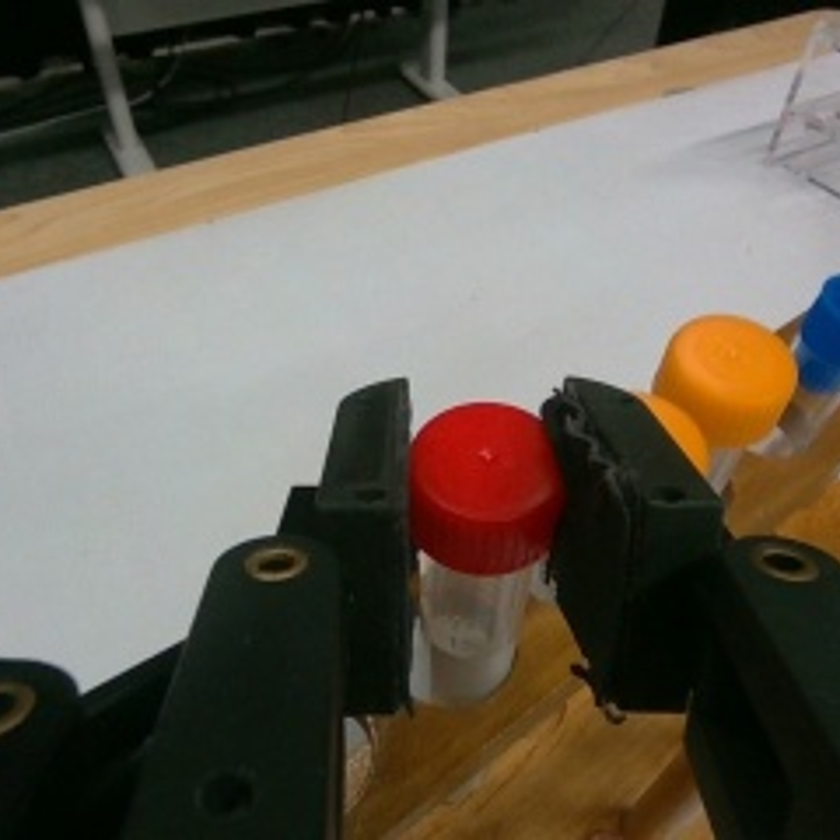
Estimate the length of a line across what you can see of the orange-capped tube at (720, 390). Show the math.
Real size ≈ 2.1 cm
Edge pixels: (666, 346), (769, 431)
Size in pixels = √((769 − 666)² + (431 − 346)²) = 134 px
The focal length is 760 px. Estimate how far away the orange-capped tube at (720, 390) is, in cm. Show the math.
Depth = focal length × real size ÷ size in pixels = 760 × 2.1 ÷ 134 = 11.9 cm
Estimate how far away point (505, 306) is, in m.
0.332
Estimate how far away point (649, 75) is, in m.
0.549
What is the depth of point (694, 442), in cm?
11.0
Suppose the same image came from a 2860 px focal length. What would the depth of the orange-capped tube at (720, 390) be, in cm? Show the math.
Depth = focal length × real size ÷ size in pixels = 2860 × 2.1 ÷ 134 = 44.8 cm
